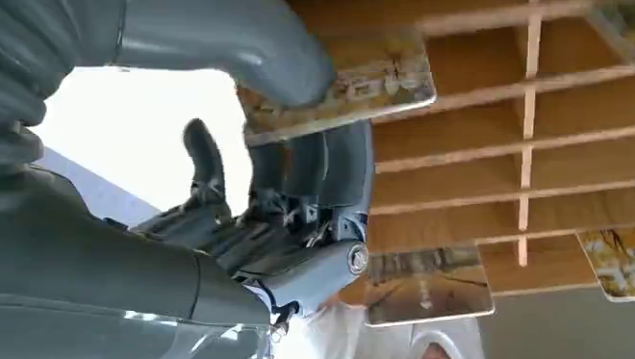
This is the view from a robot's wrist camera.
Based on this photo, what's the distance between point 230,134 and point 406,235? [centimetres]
About 15.7 centimetres, straight-line.
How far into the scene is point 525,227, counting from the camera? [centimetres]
I'd estimate 18.4 centimetres.
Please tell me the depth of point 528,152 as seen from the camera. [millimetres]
Looks like 157 millimetres.
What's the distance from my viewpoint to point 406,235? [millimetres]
Maybe 206 millimetres.
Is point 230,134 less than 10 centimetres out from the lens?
nope
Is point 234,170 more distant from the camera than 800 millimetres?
nope
